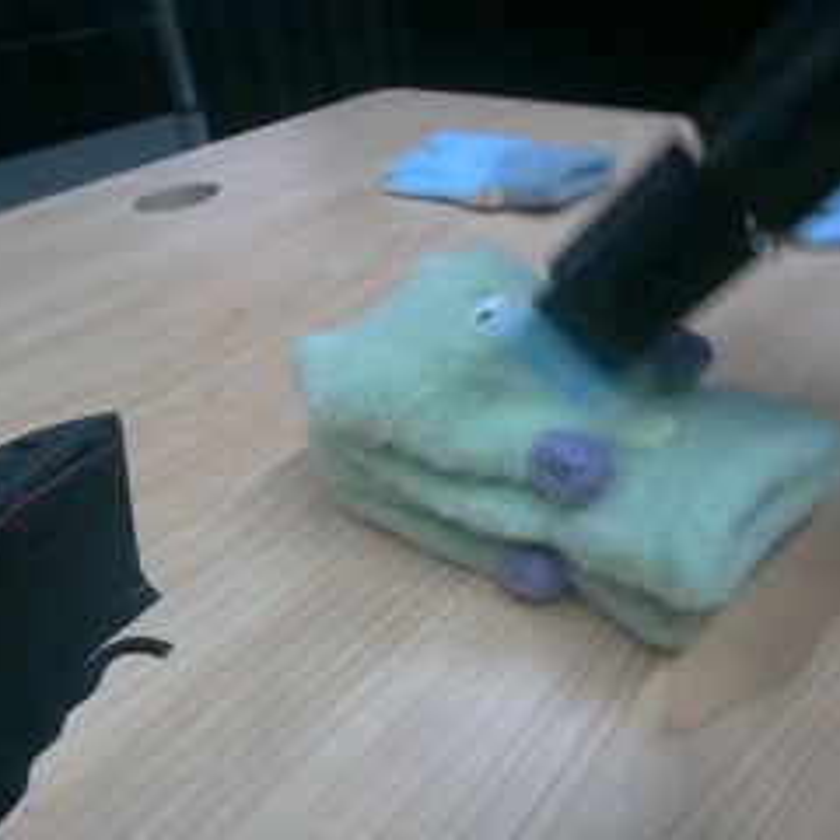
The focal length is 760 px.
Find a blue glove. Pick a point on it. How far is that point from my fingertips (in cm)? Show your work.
Where the fingertips would meet: pixel (498, 471), depth ≈ 11.4 cm
Blue glove: pixel (477, 169), depth ≈ 39.2 cm
Forward = object depth - fingertip depth = 39.2 - 11.4 = 27.8 cm
Right of the fingertips ≈ 1.3 cm
Down from the fingertips ≈ -13.7 cm
Distance = √(forward² + right² + down²) = √(27.8² + 1.3² + (-13.7)²) = 31.0 cm
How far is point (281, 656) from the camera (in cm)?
16.2
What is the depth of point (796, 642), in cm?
15.2
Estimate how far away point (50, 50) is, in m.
1.393
